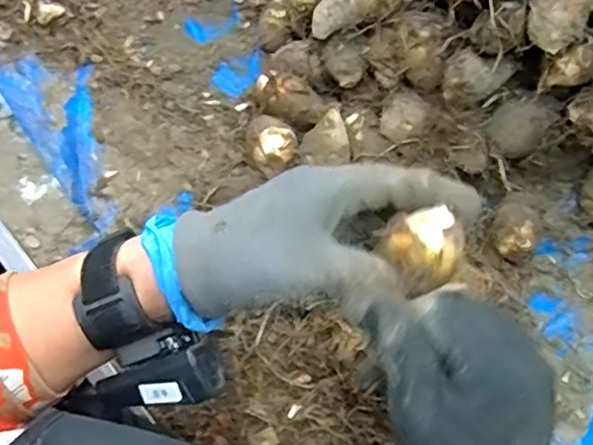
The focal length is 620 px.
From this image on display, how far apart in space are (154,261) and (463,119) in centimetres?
29.4

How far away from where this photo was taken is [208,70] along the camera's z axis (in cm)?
58.6

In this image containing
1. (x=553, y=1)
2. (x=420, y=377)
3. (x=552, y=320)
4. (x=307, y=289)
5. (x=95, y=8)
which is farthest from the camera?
(x=95, y=8)

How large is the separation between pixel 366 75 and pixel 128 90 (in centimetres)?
22.3

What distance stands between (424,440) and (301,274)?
0.305 ft

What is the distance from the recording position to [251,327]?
1.611 ft

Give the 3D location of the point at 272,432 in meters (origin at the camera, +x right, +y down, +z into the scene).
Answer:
(-0.017, 0.153, 0.455)

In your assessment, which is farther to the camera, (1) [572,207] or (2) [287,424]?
(1) [572,207]

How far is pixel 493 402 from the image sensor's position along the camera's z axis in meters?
0.248

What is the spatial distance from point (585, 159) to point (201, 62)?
1.173 ft

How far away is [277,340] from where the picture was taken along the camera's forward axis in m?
0.482

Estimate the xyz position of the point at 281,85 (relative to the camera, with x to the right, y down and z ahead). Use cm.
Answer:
(-1.3, -11.9, 53.4)

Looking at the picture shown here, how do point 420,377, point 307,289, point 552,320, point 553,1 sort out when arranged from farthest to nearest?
point 552,320 > point 553,1 > point 307,289 > point 420,377

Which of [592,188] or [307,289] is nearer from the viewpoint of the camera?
[307,289]

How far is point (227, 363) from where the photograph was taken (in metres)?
0.475

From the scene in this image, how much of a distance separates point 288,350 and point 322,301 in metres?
0.045

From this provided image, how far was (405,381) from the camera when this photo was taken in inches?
10.25

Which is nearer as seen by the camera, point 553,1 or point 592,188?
point 553,1

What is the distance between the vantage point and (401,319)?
0.864ft

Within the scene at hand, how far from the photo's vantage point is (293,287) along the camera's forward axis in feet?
0.989

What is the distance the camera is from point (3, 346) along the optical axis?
1.058 feet

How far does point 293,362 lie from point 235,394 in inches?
1.94

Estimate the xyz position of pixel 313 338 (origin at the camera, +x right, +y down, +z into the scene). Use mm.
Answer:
(13, 89, 476)
